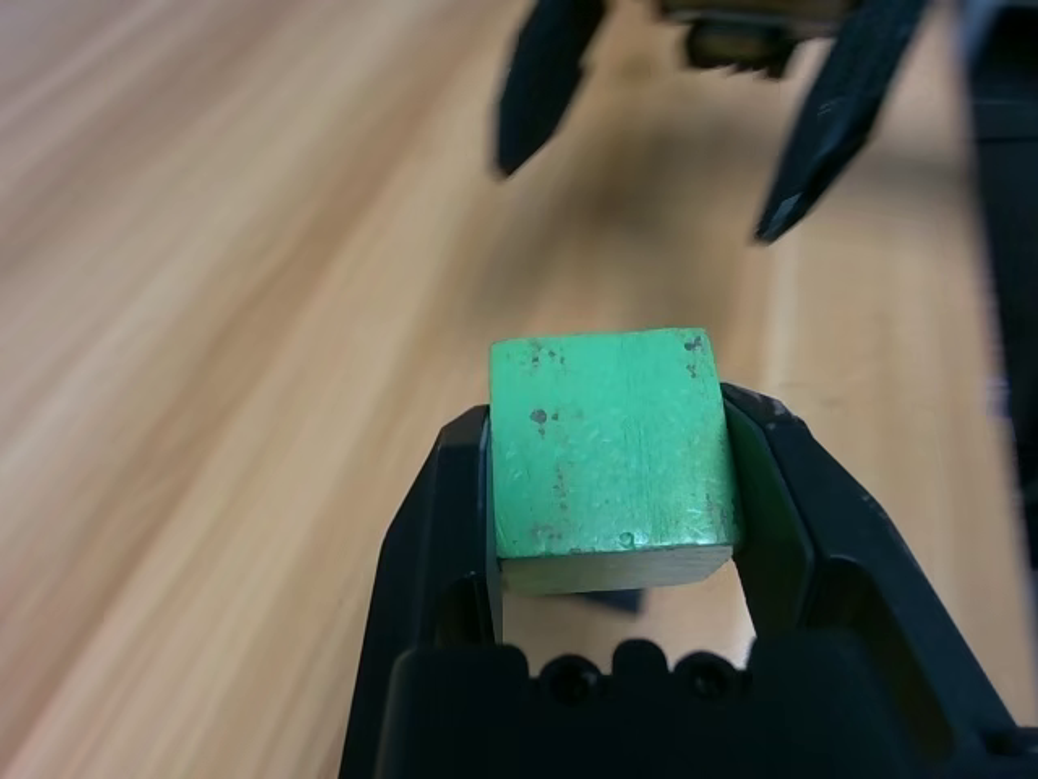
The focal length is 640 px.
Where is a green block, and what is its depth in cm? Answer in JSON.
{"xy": [610, 455], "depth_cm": 10.7}
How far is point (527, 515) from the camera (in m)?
0.103
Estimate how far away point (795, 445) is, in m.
0.094
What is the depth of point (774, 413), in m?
0.102
